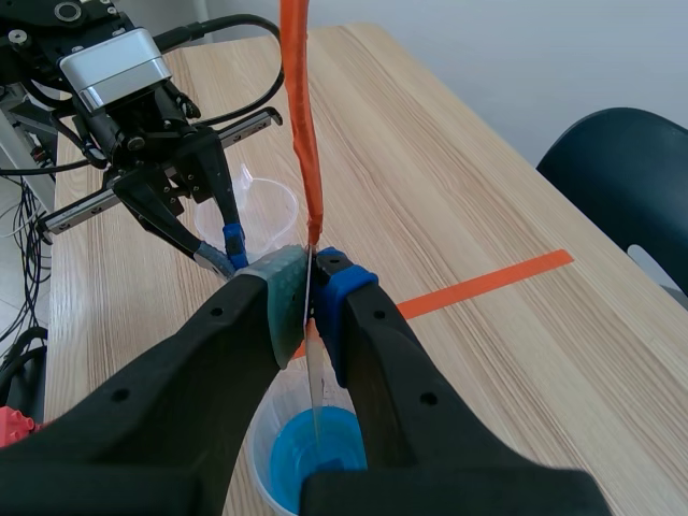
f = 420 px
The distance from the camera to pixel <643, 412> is 362 mm.
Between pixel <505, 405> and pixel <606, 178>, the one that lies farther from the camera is pixel <606, 178>.
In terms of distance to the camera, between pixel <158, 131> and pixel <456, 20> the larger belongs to pixel <456, 20>.
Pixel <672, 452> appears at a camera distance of 342 mm.
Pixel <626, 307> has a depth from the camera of 431 mm.
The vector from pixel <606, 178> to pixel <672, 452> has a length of 346 mm.
